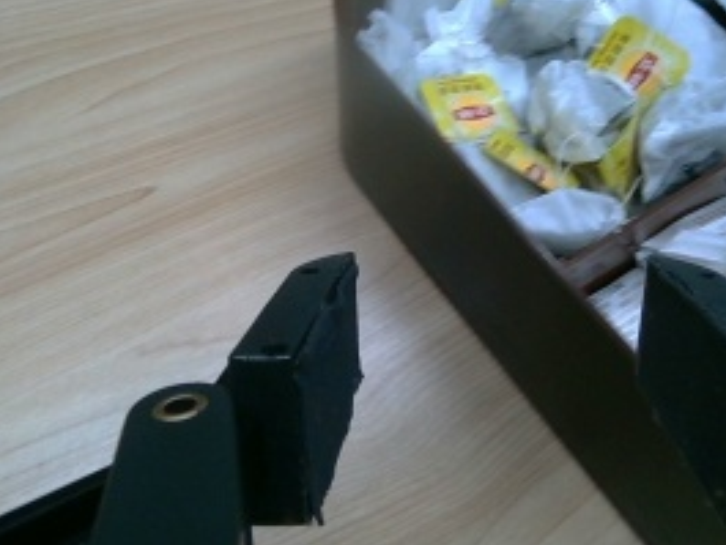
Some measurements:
Q1. Does pixel [423, 127] appear closer to the camera than pixel [116, 108] in this picture? True or false?
A1. True.

Q2. Depth reading at pixel [612, 72]? Answer in a sentence.
A2. It's 8.0 inches away.

Q3. What's the camera's distance to pixel [656, 165]? Tell me briefly.
A3. Roughly 6.9 inches.

Q4. Tell me the distance from the camera to pixel [376, 97]. Tell me briefly.
A4. Approximately 6.9 inches.

Q5. What's the z-distance of pixel [489, 508] from the camera? Tell me briefly.
A5. Somewhere near 6.5 inches.

Q6. Range to pixel [434, 225]? Tell me briefly.
A6. Maybe 7.1 inches.

